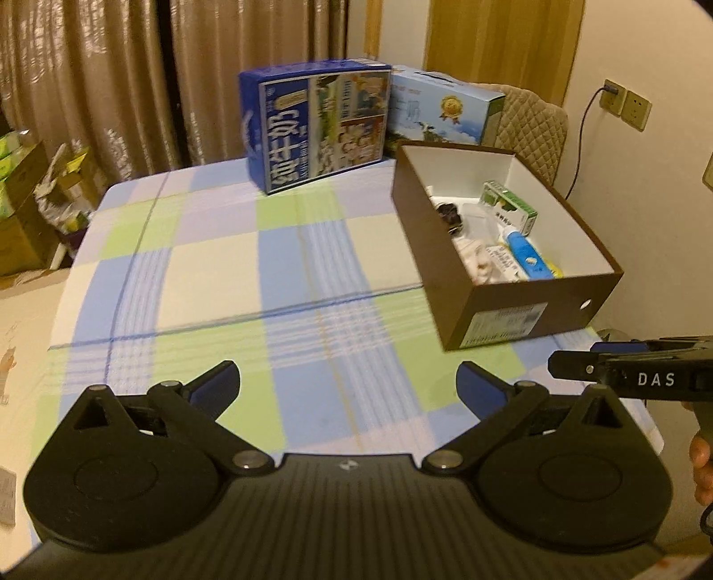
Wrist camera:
How far is the point at 278,248 from me, looking through this camera?
A: 115 millimetres
B: 239 millimetres
C: 497 millimetres
D: 1035 millimetres
C: 497 millimetres
How far away does the point at 492,239 sit from the point where this was shot?
A: 761 millimetres
B: 375 millimetres
C: 263 millimetres
D: 535 millimetres
D: 535 millimetres
Say the depth of the point at 116,122.
A: 607 millimetres
B: 1195 millimetres
B: 1195 millimetres
